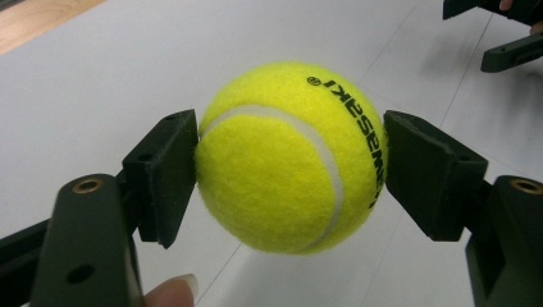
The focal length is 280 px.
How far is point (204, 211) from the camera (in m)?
0.207
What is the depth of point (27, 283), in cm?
6.4
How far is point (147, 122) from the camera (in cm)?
24.3
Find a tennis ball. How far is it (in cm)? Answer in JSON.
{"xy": [291, 150], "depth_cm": 8.2}
